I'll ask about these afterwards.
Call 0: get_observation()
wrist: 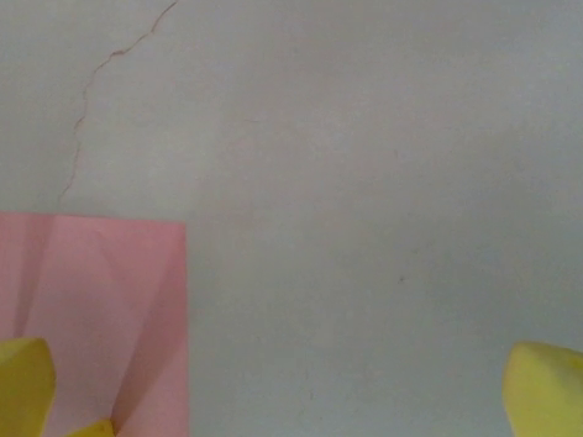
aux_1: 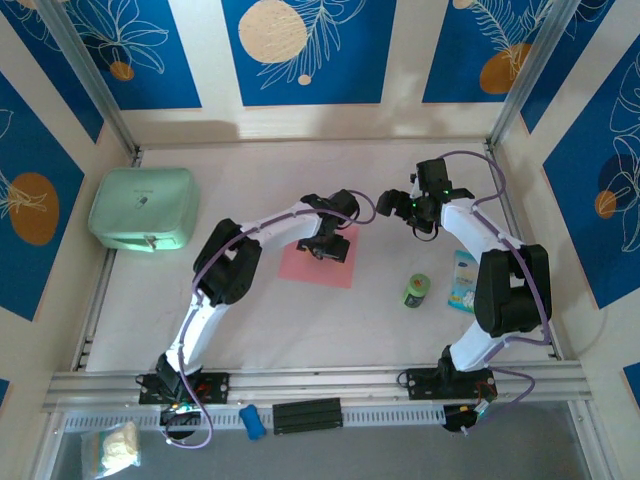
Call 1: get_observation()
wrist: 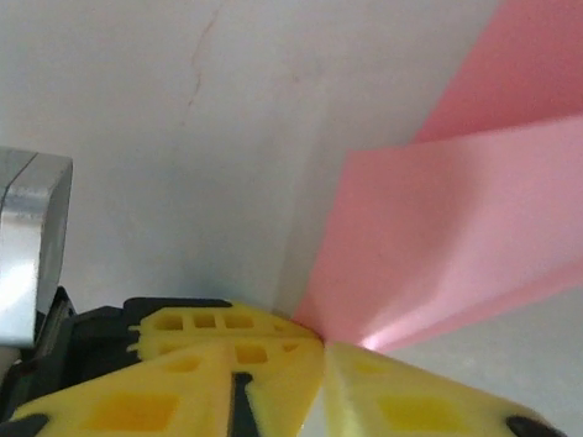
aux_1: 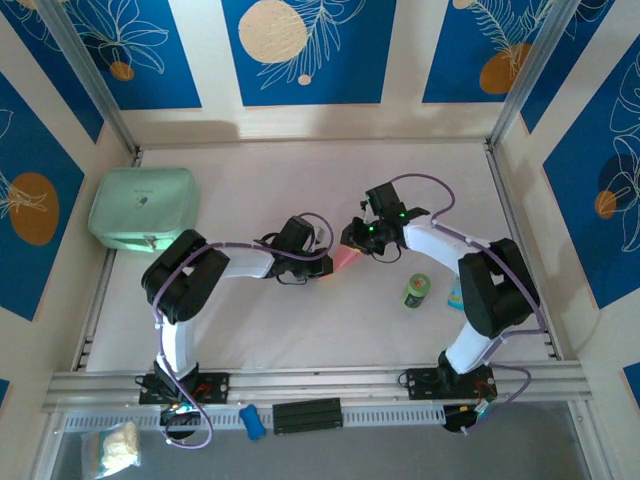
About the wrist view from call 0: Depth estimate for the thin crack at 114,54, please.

It's about 225 millimeters away.

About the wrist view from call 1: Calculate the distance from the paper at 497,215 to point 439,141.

Best guess: 25 millimeters.

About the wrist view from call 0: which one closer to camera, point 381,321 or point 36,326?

Point 381,321 is closest.

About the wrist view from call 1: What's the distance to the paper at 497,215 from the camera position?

About 133 millimeters from the camera.

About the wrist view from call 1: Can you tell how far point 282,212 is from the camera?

I'd say 173 millimeters.

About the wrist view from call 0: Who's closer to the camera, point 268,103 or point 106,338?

Point 268,103, it seems.

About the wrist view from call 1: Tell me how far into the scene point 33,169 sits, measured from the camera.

Approximately 126 millimeters.

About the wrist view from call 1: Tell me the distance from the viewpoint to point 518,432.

Its depth is about 63 millimeters.

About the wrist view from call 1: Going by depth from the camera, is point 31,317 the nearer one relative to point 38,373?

yes

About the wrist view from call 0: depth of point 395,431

Looks like 189 millimeters.

